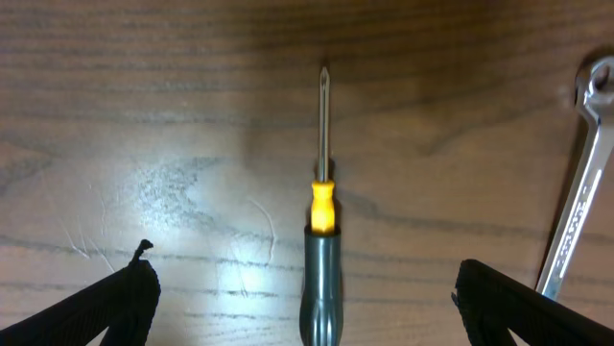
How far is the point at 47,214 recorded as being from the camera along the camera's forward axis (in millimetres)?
150

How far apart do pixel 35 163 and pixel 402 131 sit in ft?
0.567

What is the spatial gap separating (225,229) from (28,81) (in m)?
0.107

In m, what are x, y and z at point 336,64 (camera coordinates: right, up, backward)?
(0.014, 0.048, -0.139)

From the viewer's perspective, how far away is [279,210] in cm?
15.8

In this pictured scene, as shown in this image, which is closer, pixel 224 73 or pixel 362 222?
pixel 224 73

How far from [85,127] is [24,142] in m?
0.029

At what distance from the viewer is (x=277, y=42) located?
0.442 ft

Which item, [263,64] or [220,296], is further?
[220,296]

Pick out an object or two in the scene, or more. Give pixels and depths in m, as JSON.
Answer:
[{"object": "silver wrench", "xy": [578, 207], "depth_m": 0.157}]

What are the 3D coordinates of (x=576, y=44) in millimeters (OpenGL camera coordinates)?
(127, 59, -144)

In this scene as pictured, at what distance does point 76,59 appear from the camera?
0.131 metres

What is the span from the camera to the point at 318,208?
0.145 meters

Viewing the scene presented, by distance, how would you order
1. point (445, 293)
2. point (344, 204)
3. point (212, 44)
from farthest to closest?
point (445, 293)
point (344, 204)
point (212, 44)

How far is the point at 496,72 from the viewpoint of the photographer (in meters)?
0.145

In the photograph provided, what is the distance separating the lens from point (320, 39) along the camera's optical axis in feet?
0.445

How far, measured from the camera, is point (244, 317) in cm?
17.5

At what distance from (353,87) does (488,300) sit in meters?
0.098
